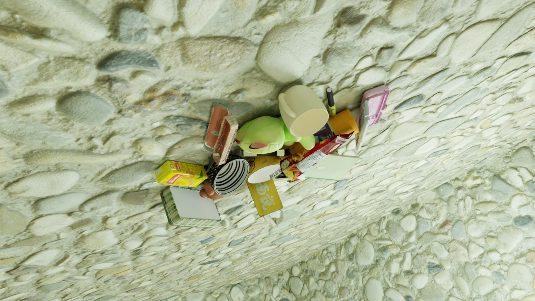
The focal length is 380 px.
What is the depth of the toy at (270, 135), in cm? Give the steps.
Edges: (236, 142), (312, 135)
Real size ~ 19.2 cm
Size in pixels = sqrt((312 - 236)**2 + (142 - 135)**2) = 76 px
Distance from the camera = focal length * real size / size in pixels = 380 * 19.2 / 76 = 96.0 cm
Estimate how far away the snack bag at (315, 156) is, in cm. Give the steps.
Edges: (289, 181), (352, 132)
Real size ~ 21.3 cm
Size in pixels = sqrt((352 - 289)**2 + (181 - 132)**2) = 80 px
Distance from the camera = focal length * real size / size in pixels = 380 * 21.3 / 80 = 101.2 cm
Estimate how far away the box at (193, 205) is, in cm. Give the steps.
Edges: (163, 204), (217, 208)
Real size ~ 16.7 cm
Size in pixels = sqrt((217 - 163)**2 + (208 - 204)**2) = 54 px
Distance from the camera = focal length * real size / size in pixels = 380 * 16.7 / 54 = 117.5 cm
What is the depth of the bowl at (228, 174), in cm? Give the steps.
Edges: (210, 184), (249, 163)
Real size ~ 12.2 cm
Size in pixels = sqrt((249 - 210)**2 + (184 - 163)**2) = 44 px
Distance from the camera = focal length * real size / size in pixels = 380 * 12.2 / 44 = 105.4 cm
